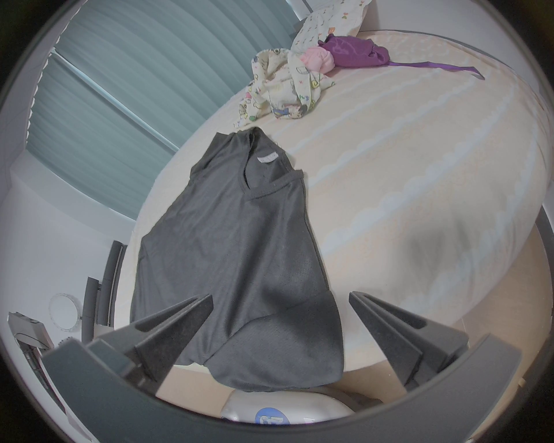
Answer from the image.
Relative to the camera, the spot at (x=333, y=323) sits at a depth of 0.09 m.
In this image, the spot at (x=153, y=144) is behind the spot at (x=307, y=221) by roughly 1.08 m.
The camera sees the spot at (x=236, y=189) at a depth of 0.24 m.
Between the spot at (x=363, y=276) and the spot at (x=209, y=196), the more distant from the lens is the spot at (x=209, y=196).
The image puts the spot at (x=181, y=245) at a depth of 0.27 m.
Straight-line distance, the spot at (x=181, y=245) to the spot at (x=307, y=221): 0.25 m.
